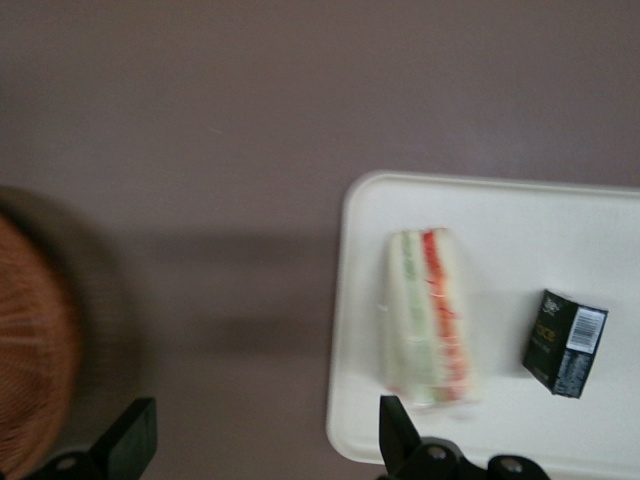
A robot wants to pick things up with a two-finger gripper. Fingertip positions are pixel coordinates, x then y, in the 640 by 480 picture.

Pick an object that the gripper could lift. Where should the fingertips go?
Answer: [[516, 326], [599, 357]]

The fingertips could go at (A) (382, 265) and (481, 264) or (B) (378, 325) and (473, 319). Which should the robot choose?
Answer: B

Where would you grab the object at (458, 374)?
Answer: [[377, 317], [472, 310]]

